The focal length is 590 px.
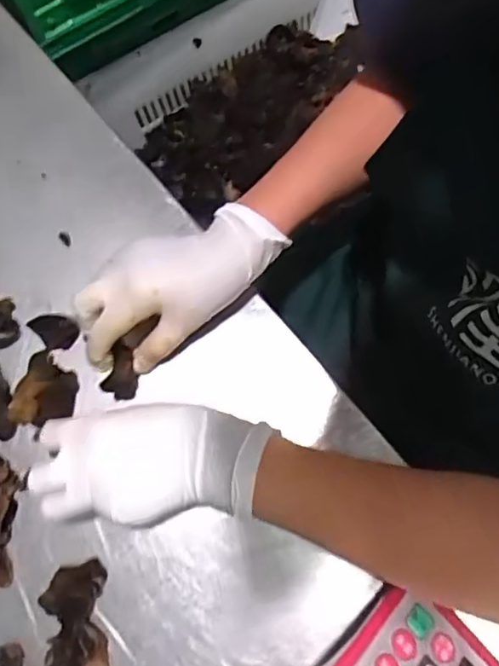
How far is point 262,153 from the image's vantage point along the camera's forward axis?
838 millimetres

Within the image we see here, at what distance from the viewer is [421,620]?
1.162ft

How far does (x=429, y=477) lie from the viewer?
34.2cm

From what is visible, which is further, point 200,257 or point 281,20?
point 281,20

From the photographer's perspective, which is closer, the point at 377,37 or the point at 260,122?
the point at 377,37

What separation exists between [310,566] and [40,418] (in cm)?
21.5

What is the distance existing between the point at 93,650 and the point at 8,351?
0.217 m

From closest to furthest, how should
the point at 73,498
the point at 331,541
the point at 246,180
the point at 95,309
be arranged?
the point at 331,541 → the point at 73,498 → the point at 95,309 → the point at 246,180

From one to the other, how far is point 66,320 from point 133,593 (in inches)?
7.86

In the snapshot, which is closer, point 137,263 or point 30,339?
point 137,263

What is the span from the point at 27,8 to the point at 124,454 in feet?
1.814

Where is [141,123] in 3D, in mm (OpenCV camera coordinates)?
(-170, -334, 922)

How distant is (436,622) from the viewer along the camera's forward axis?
0.356 meters

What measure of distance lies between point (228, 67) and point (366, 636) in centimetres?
82.5

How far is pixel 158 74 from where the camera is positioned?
86.6cm

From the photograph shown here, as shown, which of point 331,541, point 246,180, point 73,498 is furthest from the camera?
point 246,180

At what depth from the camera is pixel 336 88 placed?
886 mm

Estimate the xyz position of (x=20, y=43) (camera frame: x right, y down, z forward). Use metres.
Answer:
(-0.217, -0.276, 0.554)

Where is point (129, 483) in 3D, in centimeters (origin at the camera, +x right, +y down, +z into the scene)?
(-7.3, 9.2, 38.1)

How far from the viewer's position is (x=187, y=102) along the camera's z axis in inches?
36.85

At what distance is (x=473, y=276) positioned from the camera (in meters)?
0.339

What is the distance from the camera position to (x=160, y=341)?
0.423m

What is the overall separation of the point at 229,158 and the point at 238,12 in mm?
242
